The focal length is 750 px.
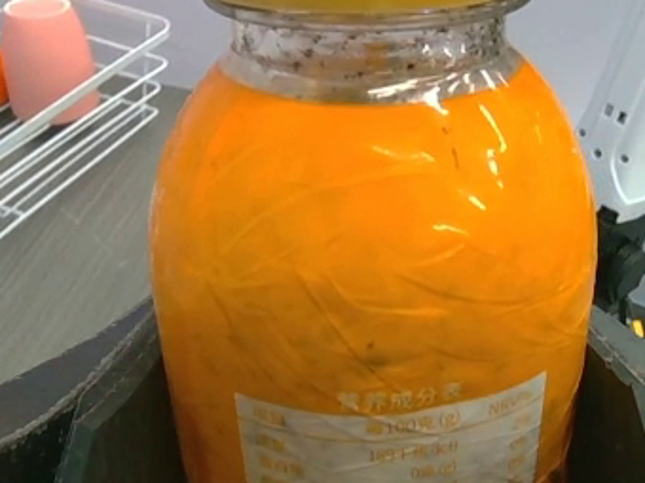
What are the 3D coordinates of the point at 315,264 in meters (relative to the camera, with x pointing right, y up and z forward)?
(-0.001, -0.002, 0.080)

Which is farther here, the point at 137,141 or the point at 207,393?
the point at 137,141

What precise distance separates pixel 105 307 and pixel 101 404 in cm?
52.1

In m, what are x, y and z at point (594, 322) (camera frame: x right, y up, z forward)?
(0.042, -0.013, 0.111)

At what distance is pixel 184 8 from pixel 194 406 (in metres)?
0.80

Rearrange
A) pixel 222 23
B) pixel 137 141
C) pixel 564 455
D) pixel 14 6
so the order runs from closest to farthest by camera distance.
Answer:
pixel 564 455, pixel 14 6, pixel 137 141, pixel 222 23

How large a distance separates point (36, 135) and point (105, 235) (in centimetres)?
16.3

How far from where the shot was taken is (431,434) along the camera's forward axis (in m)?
0.09

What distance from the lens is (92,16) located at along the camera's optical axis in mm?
865

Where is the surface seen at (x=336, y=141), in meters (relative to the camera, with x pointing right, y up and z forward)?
(0.002, 0.011, 0.080)

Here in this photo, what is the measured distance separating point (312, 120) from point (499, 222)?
0.02 m

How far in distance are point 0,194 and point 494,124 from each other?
67.3 cm

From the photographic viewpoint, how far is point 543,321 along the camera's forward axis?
8.7 centimetres

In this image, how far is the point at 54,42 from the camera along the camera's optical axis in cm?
69.6

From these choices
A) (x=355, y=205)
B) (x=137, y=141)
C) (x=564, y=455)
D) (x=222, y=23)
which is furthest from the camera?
(x=222, y=23)

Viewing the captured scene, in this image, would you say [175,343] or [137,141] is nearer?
[175,343]

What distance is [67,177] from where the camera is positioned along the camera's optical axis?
0.71 meters

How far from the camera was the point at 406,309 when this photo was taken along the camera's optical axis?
0.08m

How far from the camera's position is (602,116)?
0.46 metres

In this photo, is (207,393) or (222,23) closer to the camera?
(207,393)

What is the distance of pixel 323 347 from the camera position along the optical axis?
8.3 cm

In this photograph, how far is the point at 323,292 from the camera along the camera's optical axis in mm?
80
